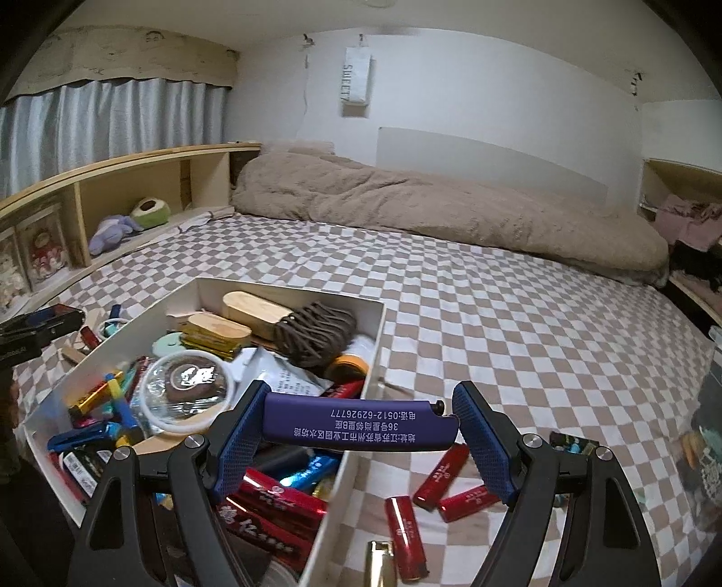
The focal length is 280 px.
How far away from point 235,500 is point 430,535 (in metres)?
0.163

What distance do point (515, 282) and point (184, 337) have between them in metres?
0.718

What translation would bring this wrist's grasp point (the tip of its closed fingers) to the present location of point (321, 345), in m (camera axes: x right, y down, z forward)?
(-0.037, -0.007, 0.106)

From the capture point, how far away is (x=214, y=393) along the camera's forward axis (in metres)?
0.191

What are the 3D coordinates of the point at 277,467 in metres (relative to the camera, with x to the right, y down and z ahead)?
(-0.054, 0.099, 0.151)

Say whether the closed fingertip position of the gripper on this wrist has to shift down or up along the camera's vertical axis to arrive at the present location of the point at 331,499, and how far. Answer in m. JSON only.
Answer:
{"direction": "down", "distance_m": 0.055}

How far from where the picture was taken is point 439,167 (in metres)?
1.088

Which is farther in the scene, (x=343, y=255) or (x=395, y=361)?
(x=343, y=255)

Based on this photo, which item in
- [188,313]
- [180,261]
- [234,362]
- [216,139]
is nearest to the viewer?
[234,362]

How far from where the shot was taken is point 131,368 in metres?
0.221

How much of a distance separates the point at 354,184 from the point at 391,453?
97.8 cm

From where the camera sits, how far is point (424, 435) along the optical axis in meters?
0.099

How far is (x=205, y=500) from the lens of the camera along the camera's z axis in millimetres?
48

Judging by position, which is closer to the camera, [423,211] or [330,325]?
[330,325]

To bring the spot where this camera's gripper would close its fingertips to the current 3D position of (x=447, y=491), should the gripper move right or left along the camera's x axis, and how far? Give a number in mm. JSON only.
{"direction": "right", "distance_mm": 78}

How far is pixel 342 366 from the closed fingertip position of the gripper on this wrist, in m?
0.116

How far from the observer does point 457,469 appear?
0.229 m

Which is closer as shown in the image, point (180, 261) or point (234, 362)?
point (234, 362)

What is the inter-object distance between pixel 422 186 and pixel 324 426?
1.048m

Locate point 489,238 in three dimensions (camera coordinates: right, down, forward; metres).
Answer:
(0.431, -0.246, 0.860)

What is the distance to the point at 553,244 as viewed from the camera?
780mm

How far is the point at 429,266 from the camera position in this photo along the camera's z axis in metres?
0.697

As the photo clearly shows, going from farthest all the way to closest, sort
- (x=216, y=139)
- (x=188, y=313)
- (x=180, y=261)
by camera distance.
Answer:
(x=216, y=139), (x=180, y=261), (x=188, y=313)

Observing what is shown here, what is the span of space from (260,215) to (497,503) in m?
1.118

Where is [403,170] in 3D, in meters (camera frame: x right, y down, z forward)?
(0.179, -0.631, 1.139)

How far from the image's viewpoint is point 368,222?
959 mm

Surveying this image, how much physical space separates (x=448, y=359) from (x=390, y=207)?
713 mm
